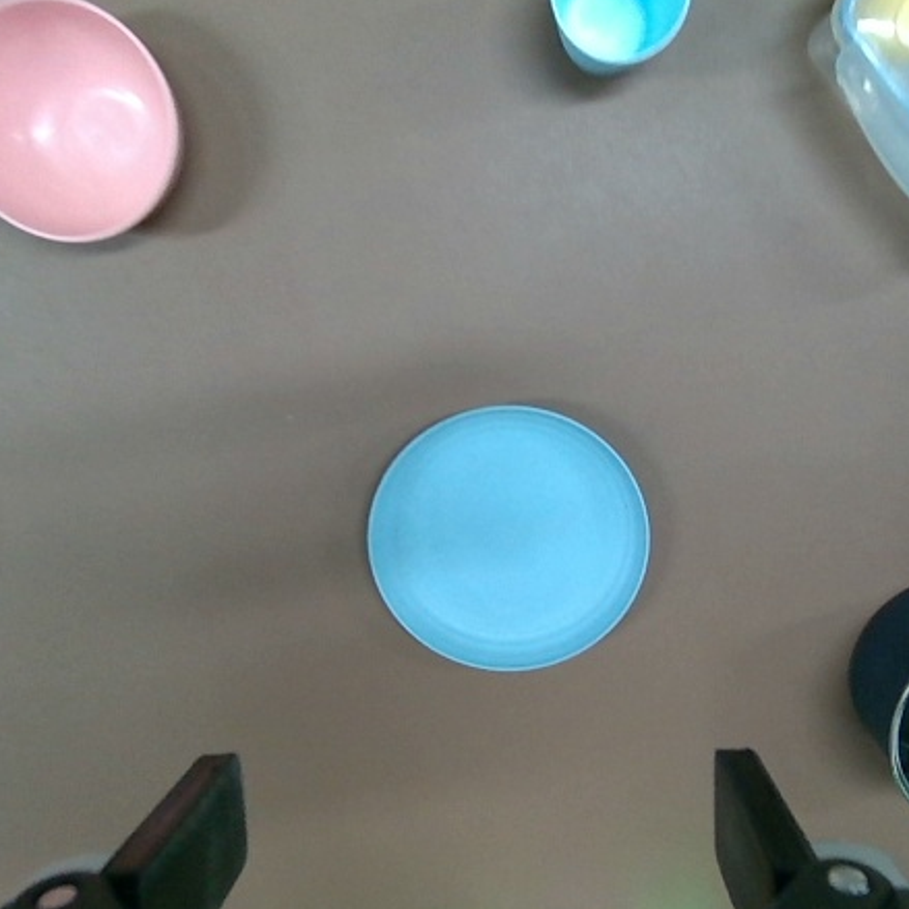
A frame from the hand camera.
1. What does the blue plate located at (510,524) measure across?
about 20.4 cm
2. Where along the depth axis is the pink plate located at (59,121), counting from the camera?
about 50.7 cm
3. depth of the blue plate located at (510,524)
about 59.3 cm
